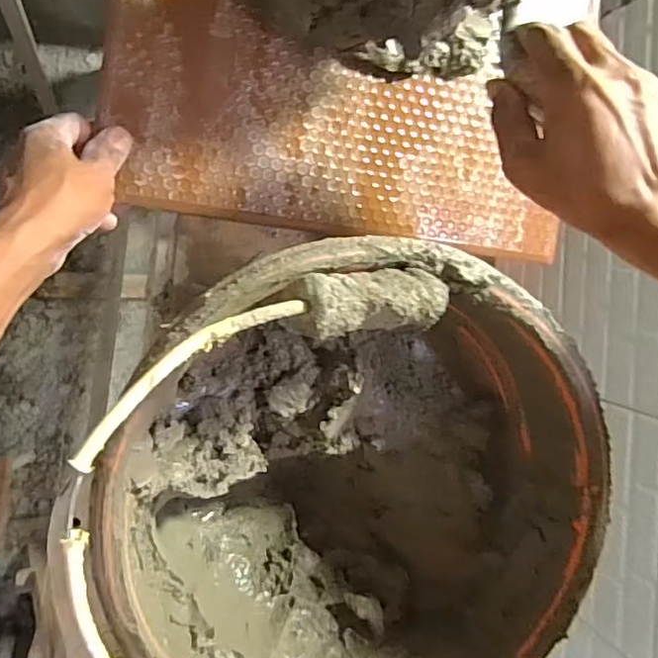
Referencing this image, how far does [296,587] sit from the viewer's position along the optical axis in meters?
0.401

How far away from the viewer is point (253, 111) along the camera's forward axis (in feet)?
1.425

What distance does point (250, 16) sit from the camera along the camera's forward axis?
0.420 metres

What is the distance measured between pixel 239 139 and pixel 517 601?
0.354m

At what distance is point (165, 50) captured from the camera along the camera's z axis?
0.406 metres

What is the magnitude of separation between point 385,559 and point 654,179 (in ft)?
0.917

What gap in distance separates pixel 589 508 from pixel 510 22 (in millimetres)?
289

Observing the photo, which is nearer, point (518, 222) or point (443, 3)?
point (443, 3)

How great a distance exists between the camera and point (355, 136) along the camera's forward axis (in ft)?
1.524

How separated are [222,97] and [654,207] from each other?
292mm

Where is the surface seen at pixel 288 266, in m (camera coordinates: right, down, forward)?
(-0.021, -0.032, 0.283)

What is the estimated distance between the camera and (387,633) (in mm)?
399

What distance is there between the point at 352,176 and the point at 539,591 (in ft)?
0.995

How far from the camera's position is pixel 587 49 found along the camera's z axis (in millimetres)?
332

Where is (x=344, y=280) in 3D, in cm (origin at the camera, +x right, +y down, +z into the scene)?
(0.5, -2.4, 26.3)

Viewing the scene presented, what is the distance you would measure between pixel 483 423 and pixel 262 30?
324 millimetres

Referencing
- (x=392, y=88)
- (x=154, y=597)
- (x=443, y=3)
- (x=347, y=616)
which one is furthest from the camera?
(x=392, y=88)

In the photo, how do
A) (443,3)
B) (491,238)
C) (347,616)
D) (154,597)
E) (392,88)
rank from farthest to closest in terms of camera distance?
(491,238) > (392,88) > (347,616) > (443,3) > (154,597)

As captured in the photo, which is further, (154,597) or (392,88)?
(392,88)

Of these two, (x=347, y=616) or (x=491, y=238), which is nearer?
(x=347, y=616)

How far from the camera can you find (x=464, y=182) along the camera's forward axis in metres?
0.500

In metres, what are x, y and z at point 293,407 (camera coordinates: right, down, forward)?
(-0.024, 0.043, 0.356)

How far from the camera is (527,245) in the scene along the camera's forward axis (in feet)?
1.740
